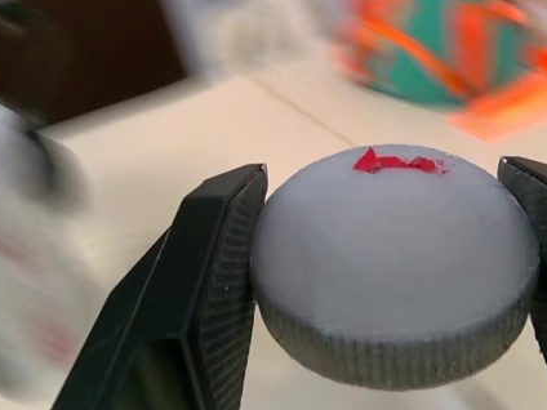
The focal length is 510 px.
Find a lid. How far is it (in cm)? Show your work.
Position in the image: (394, 262)
Endpoints: (250, 267), (537, 267)
Size in pixels = 537 − 250 = 287 px
Physical size ≈ 4.4 cm
Distance = focal length × physical size ÷ size in pixels = 510 × 4.4 ÷ 287 = 7.8 cm
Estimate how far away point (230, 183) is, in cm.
8.3
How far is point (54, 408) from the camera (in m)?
0.06
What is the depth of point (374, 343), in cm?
6.6
